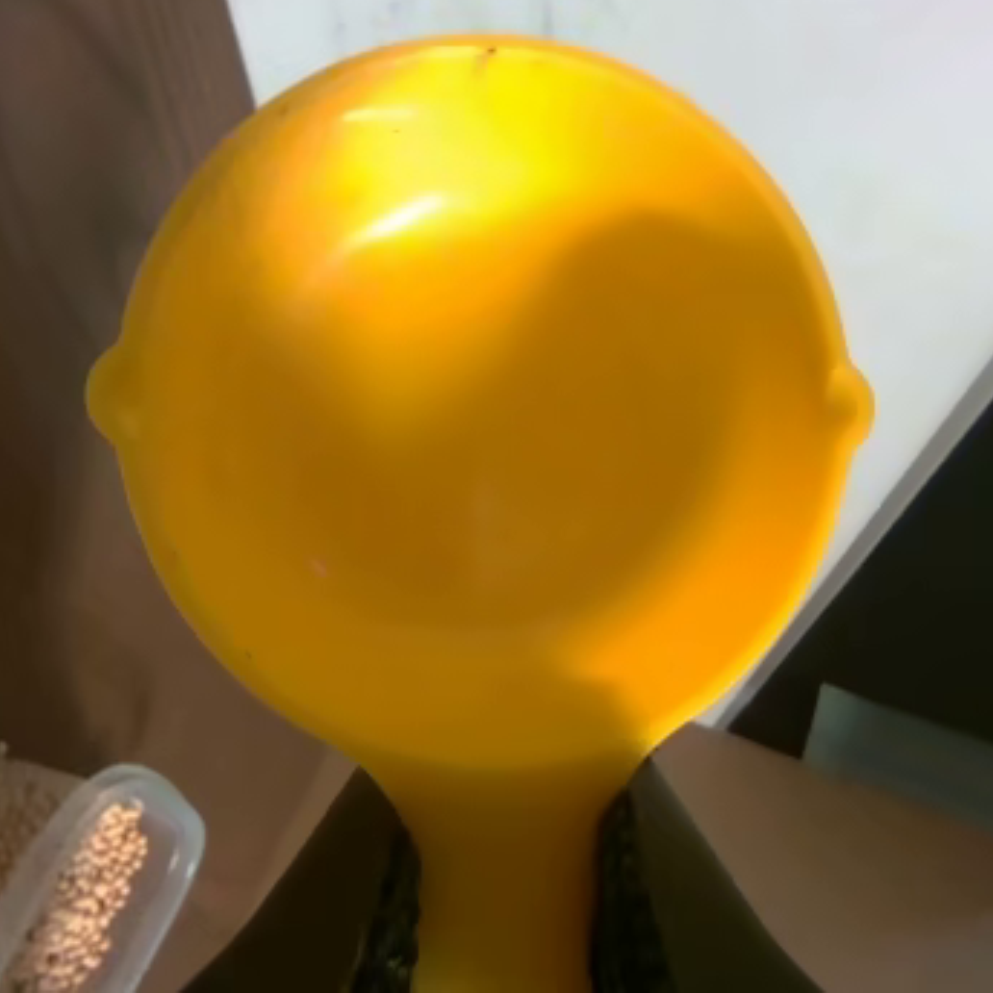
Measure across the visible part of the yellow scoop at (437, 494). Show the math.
Physical size ≈ 6.7 cm
Edge pixels: (310, 730), (658, 85)
Size in the image = √((658 − 310)² + (730 − 85)²) = 733 px
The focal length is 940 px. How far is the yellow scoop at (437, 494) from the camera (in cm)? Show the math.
Distance from the camera = focal length × physical size / size in the image = 940 × 6.7 / 733 = 8.6 cm
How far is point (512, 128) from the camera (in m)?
0.090
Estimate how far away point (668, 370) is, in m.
0.091
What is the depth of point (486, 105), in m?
0.090
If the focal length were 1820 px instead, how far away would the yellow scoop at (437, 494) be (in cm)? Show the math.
Distance from the camera = focal length × physical size / size in the image = 1820 × 6.7 / 733 = 16.6 cm
